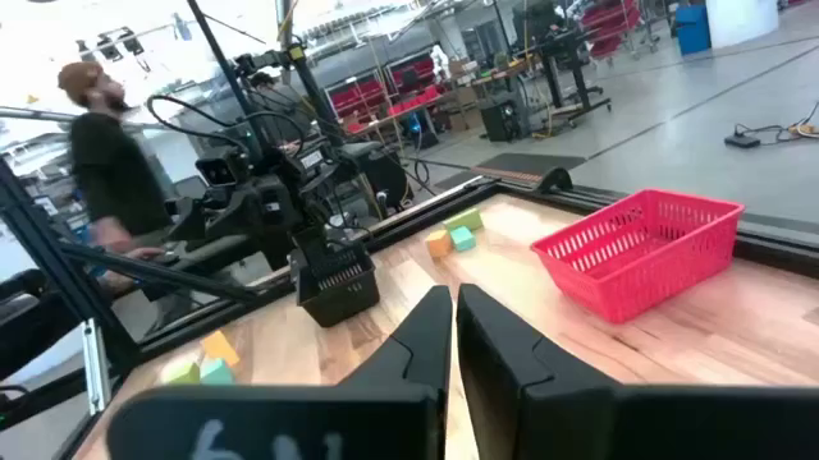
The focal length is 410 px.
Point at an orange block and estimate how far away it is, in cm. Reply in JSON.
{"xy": [218, 346], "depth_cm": 57.3}
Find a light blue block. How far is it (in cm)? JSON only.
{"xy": [462, 237], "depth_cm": 64.2}
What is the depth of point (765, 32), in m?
4.70
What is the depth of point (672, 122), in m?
3.67
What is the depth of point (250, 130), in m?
0.64
